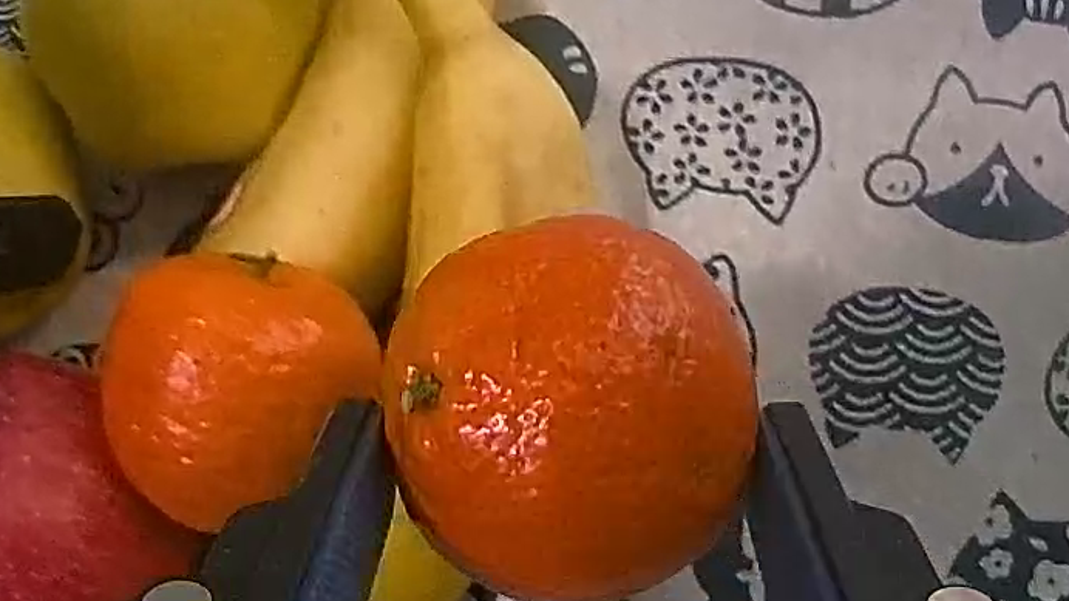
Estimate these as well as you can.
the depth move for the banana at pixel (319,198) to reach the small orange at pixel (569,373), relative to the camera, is closer
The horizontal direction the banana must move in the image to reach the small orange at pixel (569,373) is right.
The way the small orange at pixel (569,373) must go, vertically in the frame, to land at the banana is up.
